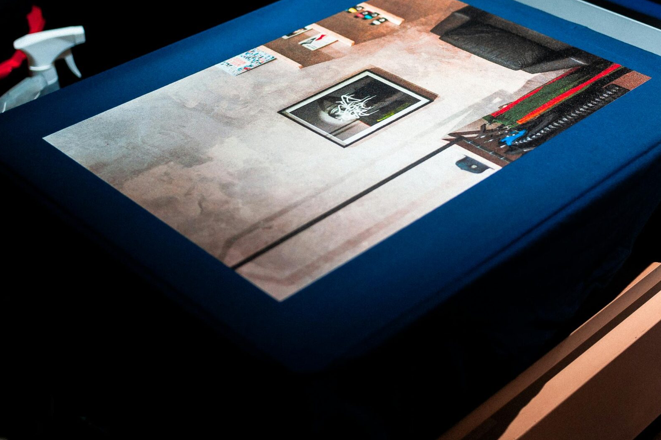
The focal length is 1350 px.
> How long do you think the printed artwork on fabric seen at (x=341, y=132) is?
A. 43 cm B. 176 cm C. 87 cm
A. 43 cm
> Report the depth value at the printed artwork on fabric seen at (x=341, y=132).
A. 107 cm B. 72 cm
A. 107 cm
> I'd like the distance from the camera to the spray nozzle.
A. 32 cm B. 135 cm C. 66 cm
B. 135 cm
